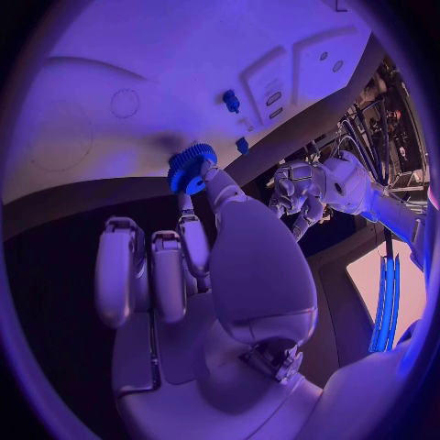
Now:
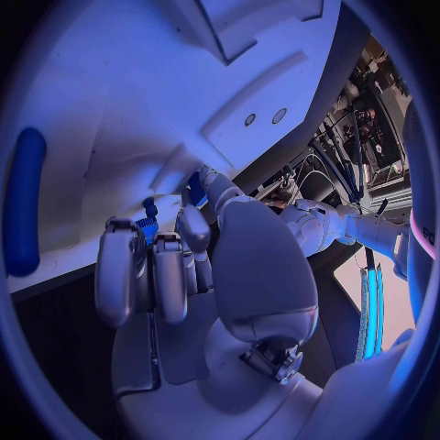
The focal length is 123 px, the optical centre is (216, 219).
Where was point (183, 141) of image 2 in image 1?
[282, 44]
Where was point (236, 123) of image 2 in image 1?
[316, 53]
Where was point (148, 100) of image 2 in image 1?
out of view
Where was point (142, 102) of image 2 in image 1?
out of view
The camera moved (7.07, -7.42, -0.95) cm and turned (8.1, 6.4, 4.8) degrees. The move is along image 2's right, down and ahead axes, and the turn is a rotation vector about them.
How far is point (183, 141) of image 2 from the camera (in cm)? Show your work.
In image 1: (282, 44)
Lens distortion: too large to triangulate
Depth ≈ 9.3 cm
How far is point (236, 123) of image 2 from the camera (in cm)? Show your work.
In image 1: (316, 53)
Lens distortion: too large to triangulate
Depth ≈ 9.8 cm
